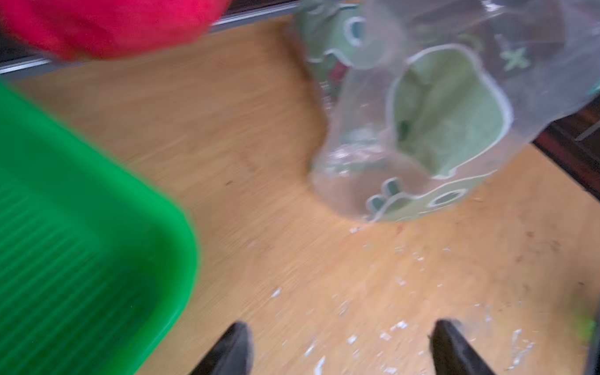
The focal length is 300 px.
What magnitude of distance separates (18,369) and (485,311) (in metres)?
0.455

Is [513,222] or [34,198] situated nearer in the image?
[34,198]

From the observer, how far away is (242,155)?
399mm

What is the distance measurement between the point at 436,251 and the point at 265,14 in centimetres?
50.4

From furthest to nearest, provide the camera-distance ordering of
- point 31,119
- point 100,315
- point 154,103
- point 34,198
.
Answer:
point 154,103 → point 34,198 → point 100,315 → point 31,119

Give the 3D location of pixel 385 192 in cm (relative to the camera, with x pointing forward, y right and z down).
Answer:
(30.8, 9.3, 0.4)

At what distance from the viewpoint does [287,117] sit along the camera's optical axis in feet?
1.462

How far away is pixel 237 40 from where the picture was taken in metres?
0.512

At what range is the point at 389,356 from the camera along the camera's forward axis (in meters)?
0.314

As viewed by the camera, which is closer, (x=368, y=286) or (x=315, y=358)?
(x=315, y=358)

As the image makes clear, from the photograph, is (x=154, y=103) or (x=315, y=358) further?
(x=154, y=103)

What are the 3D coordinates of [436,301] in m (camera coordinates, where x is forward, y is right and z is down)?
(0.351, 0.168, 0.129)

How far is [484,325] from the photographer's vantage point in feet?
1.141

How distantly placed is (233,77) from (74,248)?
28.6cm

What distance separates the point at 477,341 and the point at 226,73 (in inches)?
18.99

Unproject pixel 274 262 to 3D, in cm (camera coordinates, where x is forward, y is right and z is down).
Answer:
(33.9, -2.5, 7.7)

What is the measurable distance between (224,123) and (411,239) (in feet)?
0.960

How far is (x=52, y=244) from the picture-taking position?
30.6 cm

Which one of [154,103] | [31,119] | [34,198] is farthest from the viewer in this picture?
[154,103]

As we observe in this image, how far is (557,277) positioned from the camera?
40.1 centimetres

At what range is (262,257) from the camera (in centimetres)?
34.0

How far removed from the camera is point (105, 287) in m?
0.297

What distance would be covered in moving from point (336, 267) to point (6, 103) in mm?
327
